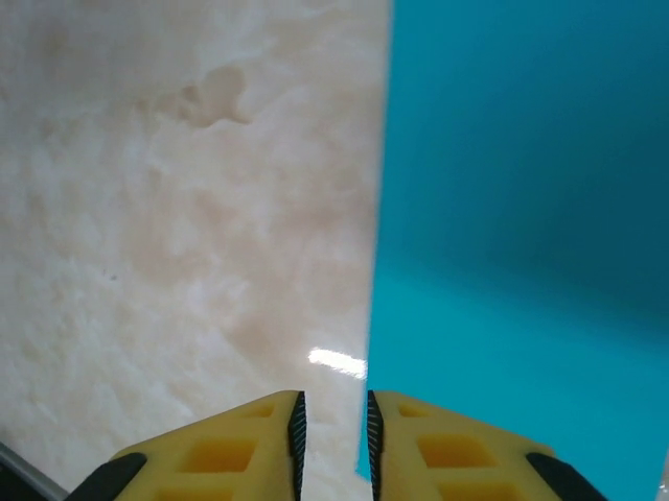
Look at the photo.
Distance and direction, both horizontal and vertical, from the gripper's aim to the paper at (x=523, y=208)? Reply in plain English. For a straight-on approach to the paper at (x=523, y=208), shift the end effector 0.062 m right and 0.028 m up.
If I'm looking through this camera, how far away is the paper at (x=523, y=208)? Reply in plain English. As far as I can tell, the paper at (x=523, y=208) is 0.135 m from the camera.
